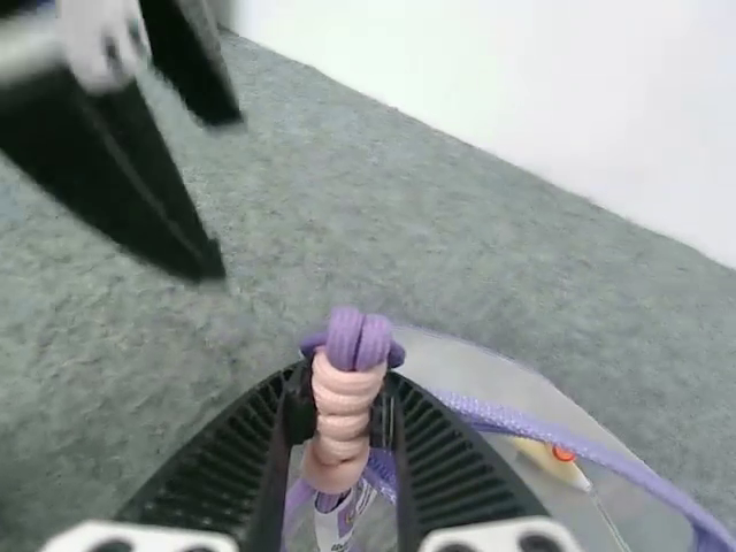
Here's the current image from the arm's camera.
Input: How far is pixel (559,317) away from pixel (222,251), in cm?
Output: Roughly 25.5 cm.
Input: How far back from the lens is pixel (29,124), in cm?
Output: Roughly 9.4 cm.
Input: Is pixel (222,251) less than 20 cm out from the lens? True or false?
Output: False.
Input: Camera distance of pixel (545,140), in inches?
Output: Roughly 20.1 in.
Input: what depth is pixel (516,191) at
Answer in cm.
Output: Roughly 50.0 cm.
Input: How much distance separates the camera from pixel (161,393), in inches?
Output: Roughly 11.3 in.
